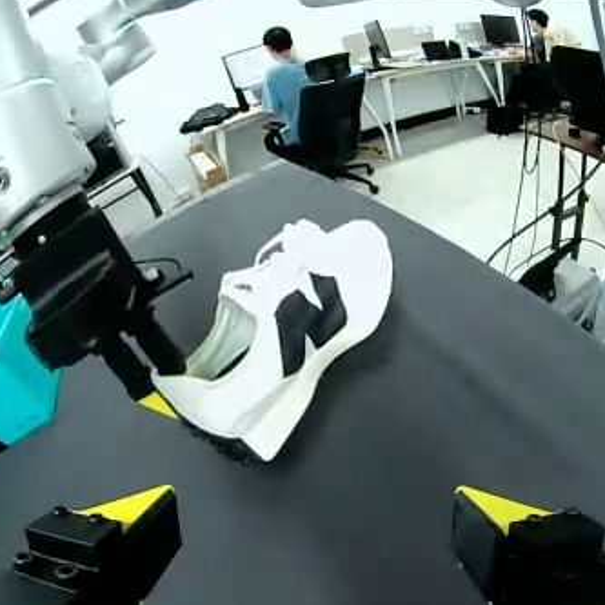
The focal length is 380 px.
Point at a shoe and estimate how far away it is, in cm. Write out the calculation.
Pixel: (309, 302)
Endpoints: (224, 278), (331, 363)
Span in pixels = sqrt((331 - 224)^2 + (363 - 278)^2) = 137 px
Real span: about 12.5 cm
Distance from the camera = focal length * real span / span in pixels = 380 * 12.5 / 137 = 34.7 cm
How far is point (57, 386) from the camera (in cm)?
57.3
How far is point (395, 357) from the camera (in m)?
0.42
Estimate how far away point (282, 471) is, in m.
0.36
